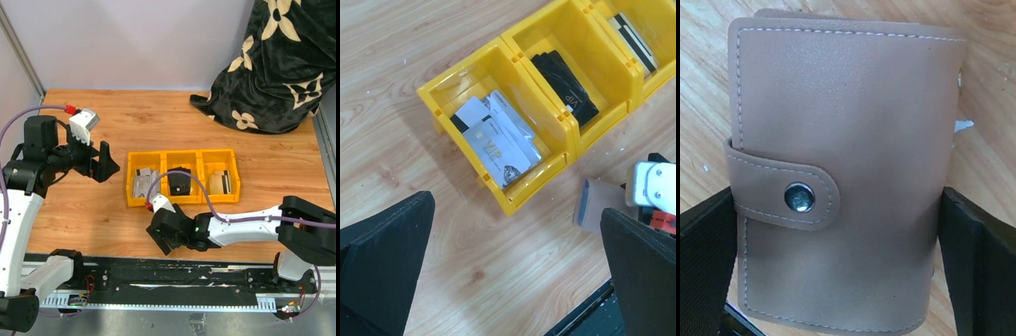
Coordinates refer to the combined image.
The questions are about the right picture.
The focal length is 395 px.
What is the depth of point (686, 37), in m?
0.14
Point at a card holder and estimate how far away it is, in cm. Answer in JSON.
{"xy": [848, 112], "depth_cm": 11.3}
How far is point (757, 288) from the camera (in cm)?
13.2
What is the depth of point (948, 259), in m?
0.13
